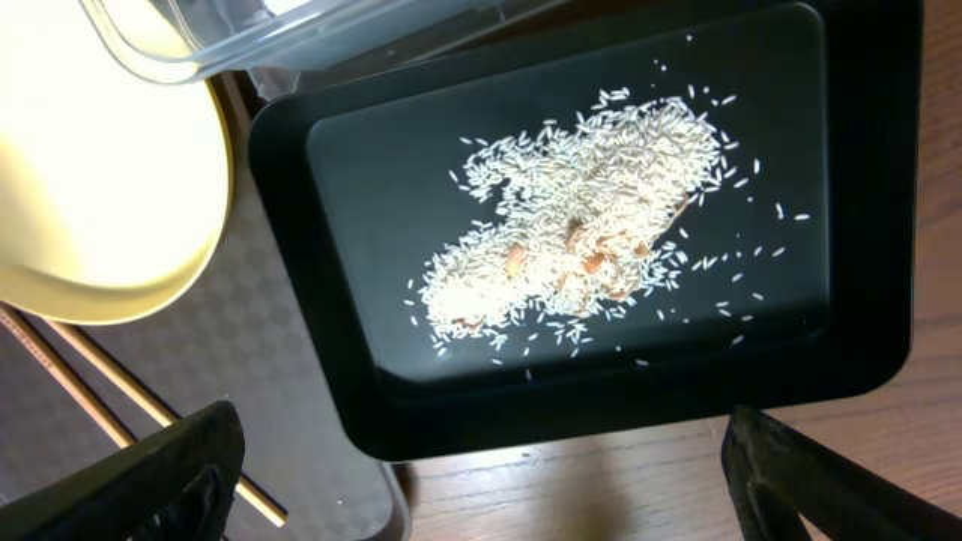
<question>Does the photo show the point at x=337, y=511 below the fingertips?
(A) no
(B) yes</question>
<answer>(B) yes</answer>
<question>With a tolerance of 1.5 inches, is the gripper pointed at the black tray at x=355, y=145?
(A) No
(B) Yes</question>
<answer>(A) No</answer>
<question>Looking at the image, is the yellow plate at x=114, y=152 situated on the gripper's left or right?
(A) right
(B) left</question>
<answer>(B) left</answer>
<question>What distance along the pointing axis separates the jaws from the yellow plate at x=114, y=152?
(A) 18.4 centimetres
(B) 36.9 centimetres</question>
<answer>(A) 18.4 centimetres</answer>
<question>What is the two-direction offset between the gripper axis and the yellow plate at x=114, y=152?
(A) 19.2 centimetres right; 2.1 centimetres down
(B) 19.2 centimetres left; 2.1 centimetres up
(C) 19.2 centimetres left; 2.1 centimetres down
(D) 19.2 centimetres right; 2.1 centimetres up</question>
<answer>(B) 19.2 centimetres left; 2.1 centimetres up</answer>
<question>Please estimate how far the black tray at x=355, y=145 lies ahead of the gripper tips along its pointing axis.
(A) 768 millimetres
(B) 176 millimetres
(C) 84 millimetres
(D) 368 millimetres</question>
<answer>(B) 176 millimetres</answer>
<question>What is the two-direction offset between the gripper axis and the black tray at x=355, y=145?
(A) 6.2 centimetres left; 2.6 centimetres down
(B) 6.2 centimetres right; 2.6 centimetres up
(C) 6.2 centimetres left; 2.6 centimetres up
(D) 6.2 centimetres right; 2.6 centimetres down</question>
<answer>(C) 6.2 centimetres left; 2.6 centimetres up</answer>
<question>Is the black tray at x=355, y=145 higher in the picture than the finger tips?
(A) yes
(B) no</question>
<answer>(A) yes</answer>
